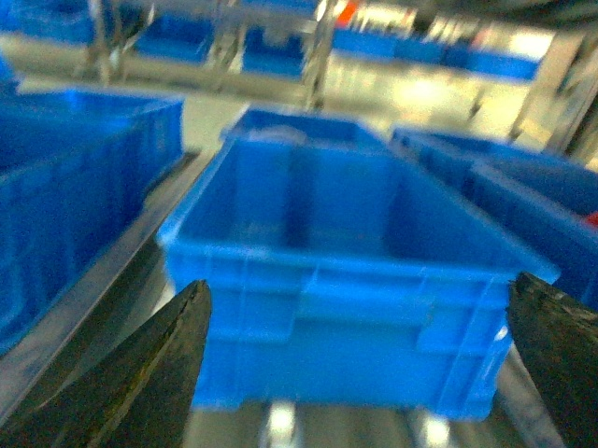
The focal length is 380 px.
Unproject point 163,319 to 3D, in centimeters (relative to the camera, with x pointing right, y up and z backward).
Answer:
(-3.1, -1.9, -8.0)

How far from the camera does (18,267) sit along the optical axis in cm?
36.0

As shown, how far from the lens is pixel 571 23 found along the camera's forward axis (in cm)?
95.8

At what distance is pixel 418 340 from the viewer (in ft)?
1.00

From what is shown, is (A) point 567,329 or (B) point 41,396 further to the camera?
(B) point 41,396

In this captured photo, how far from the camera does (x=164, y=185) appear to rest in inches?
32.48

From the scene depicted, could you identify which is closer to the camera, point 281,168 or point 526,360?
point 526,360

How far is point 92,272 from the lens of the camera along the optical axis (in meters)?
0.47

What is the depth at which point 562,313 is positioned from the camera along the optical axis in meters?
0.08

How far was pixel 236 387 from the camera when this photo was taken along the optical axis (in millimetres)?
323

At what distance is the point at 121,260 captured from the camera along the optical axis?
0.51 metres

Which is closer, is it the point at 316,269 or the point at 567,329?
the point at 567,329

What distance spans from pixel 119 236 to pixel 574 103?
3.718ft

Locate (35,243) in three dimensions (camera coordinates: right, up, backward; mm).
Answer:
(-279, -13, -385)

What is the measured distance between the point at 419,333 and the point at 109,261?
1.341 feet

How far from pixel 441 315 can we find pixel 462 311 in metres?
0.02

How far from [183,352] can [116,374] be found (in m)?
0.01
